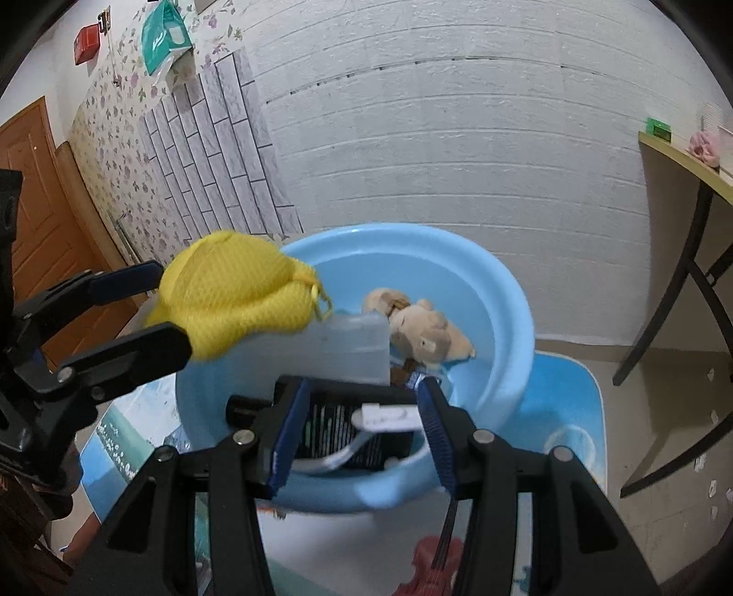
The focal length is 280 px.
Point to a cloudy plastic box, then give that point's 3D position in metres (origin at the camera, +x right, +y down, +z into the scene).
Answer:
(343, 348), at (-0.012, 0.024, 0.169)

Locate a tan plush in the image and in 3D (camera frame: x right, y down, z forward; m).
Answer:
(421, 330), at (0.043, 0.016, 0.208)

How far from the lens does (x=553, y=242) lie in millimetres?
546

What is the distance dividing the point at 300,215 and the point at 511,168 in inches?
22.20

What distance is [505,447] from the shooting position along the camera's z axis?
67 millimetres

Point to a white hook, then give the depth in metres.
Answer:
(384, 416), 0.144 metres

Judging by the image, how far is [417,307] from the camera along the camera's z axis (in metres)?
0.23

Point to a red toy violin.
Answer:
[430, 573]

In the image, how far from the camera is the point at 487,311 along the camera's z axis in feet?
0.61

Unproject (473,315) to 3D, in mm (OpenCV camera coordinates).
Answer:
(84, 4, 203)

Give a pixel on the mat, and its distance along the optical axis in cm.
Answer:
(564, 412), 17.9 cm

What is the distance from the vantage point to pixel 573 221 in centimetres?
48.9

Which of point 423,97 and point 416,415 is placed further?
point 423,97

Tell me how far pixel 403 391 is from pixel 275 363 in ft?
0.27

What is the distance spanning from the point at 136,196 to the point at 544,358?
1.54 meters

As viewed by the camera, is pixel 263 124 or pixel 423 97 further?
pixel 263 124

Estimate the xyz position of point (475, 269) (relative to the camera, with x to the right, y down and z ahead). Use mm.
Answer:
(86, -31, 203)

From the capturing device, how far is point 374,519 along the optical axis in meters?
0.16

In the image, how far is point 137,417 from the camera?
0.838 feet

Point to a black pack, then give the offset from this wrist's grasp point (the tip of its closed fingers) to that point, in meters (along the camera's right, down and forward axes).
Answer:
[339,427], offset (-0.015, 0.032, 0.025)

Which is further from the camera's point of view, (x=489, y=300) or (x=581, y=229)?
(x=581, y=229)

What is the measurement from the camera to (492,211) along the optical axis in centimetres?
56.3

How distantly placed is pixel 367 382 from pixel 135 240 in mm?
1728
